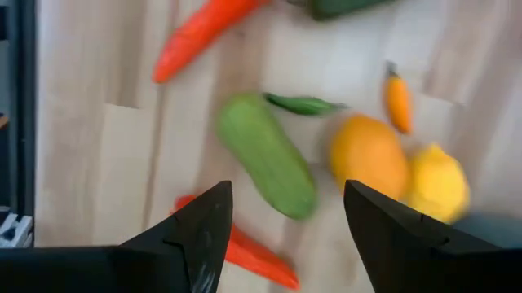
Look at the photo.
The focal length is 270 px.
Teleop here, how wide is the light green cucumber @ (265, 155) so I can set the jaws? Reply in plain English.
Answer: Width-wise, the light green cucumber @ (265, 155) comes in at 4.1 centimeters.
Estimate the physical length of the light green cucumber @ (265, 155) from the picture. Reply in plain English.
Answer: From one end to the other, the light green cucumber @ (265, 155) is roughly 11.1 centimeters.
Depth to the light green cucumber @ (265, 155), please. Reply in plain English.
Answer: From the viewpoint of this photo, the light green cucumber @ (265, 155) is 19.7 centimeters away.
